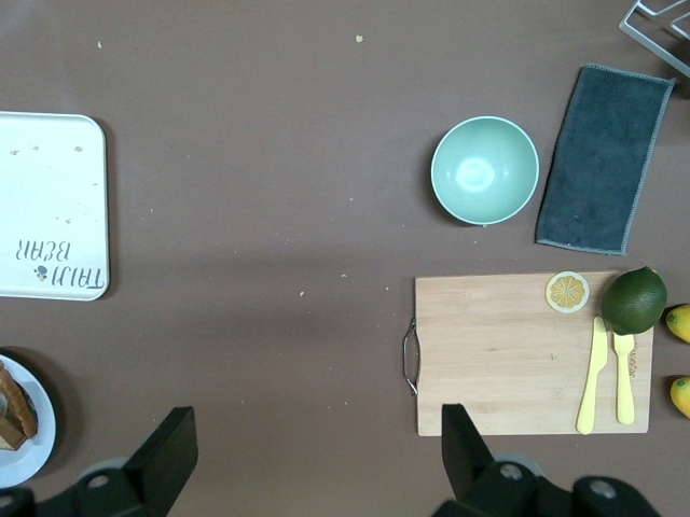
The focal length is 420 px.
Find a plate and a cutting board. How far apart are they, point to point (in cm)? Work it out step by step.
Plate: pixel (54, 193), depth ≈ 59.7 cm
Cutting board: pixel (504, 355), depth ≈ 58.4 cm
Gap in the image plane ≈ 68.3 cm
Depth gap = 59.7 − 58.4 = 1.3 cm
Straight-line distance = √(gap in the image plane² + depth gap²) = √(68.3² + 1.3²) = 68.3 cm
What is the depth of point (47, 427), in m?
0.620
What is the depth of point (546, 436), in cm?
60.3
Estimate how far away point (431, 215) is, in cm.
57.5
